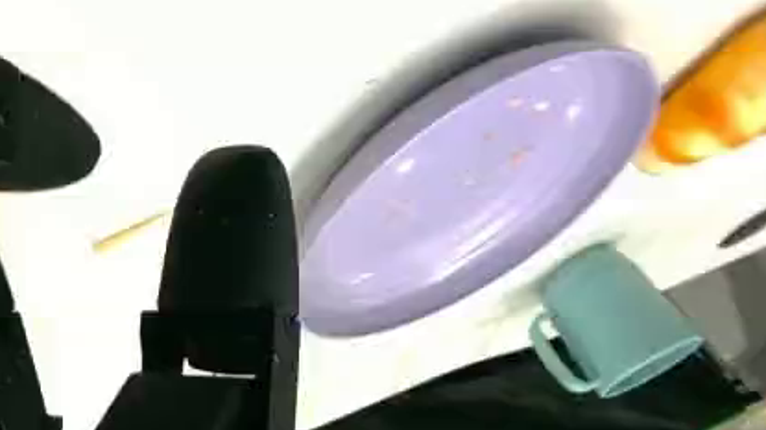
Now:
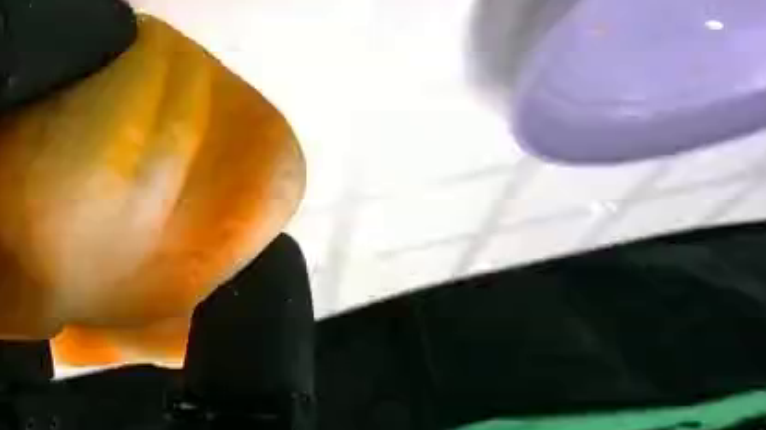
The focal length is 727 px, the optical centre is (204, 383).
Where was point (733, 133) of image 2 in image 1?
[447, 301]
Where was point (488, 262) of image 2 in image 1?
[324, 416]
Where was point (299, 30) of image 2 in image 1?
[144, 281]
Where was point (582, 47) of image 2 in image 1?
[328, 265]
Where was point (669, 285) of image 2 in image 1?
[482, 411]
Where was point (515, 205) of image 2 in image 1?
[328, 369]
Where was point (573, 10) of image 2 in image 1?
[308, 251]
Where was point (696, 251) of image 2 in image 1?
[495, 381]
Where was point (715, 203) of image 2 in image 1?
[474, 345]
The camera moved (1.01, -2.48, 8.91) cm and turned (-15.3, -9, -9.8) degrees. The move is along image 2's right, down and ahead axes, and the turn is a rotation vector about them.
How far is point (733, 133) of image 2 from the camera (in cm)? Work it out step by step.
Same point in image 1: (447, 301)
Lens distortion: too large to triangulate
Estimated depth ≈ 29.1 cm
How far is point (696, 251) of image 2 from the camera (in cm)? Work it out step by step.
Same point in image 1: (495, 381)
Lens distortion: too large to triangulate
Estimated depth ≈ 85.6 cm
